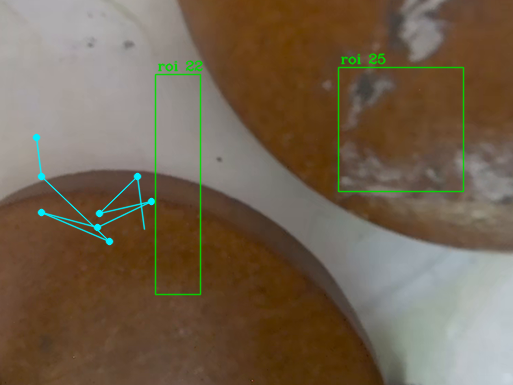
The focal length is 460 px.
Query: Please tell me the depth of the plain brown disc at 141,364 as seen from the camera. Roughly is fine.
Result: 88mm
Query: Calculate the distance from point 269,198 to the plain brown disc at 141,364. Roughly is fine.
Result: 38mm
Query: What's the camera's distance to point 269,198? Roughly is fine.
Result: 90mm
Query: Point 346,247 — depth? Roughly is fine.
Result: 92mm
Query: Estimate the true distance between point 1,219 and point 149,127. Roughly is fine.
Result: 32mm
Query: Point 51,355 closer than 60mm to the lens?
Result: no
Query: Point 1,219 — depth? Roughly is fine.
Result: 81mm
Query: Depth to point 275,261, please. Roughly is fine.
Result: 82mm
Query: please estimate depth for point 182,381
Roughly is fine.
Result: 89mm
